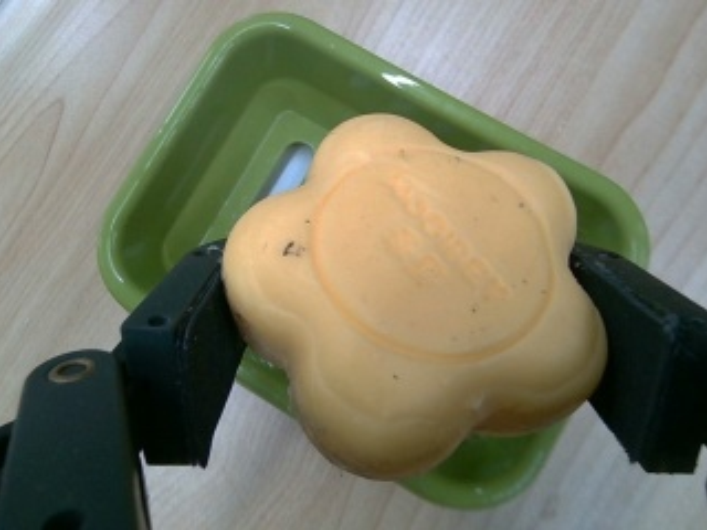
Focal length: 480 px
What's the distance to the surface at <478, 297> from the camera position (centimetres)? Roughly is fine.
around 6 cm
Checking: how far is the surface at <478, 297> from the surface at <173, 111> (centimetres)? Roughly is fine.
around 9 cm
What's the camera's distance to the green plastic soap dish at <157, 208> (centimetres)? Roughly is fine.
around 13 cm
